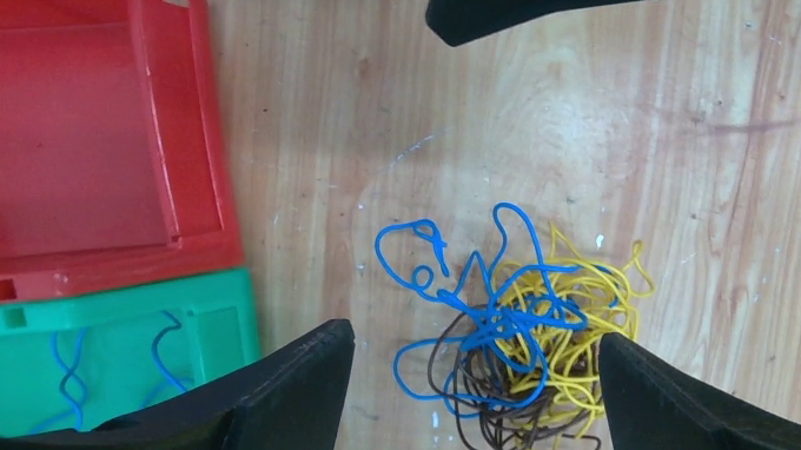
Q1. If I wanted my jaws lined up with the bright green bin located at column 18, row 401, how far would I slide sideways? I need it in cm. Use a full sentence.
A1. Centering the tool tip on the bright green bin located at column 18, row 401 calls for a sideways translation of 22.1 cm left.

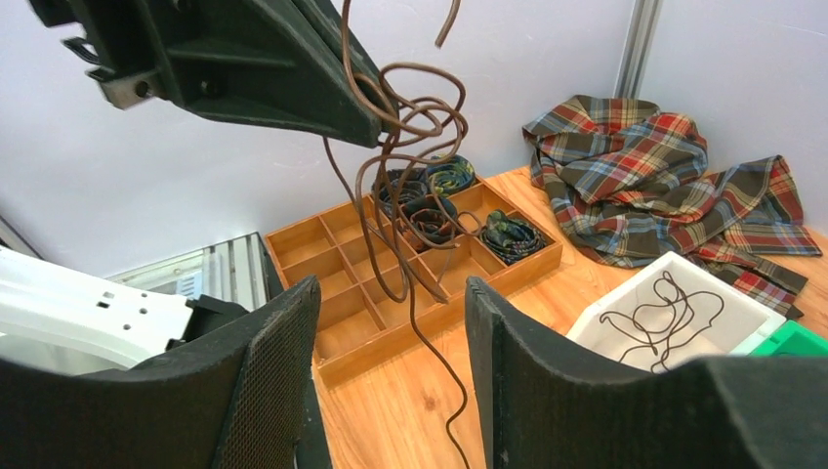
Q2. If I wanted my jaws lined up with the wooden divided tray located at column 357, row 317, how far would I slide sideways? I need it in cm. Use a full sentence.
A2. Centering the tool tip on the wooden divided tray located at column 357, row 317 calls for a sideways translation of 6.3 cm left.

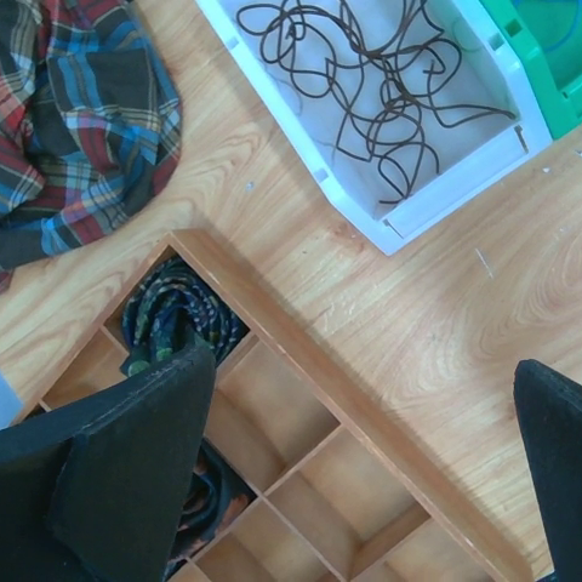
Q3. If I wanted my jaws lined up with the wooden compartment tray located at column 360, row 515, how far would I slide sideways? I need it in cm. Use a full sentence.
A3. Centering the tool tip on the wooden compartment tray located at column 360, row 515 calls for a sideways translation of 0.3 cm left.

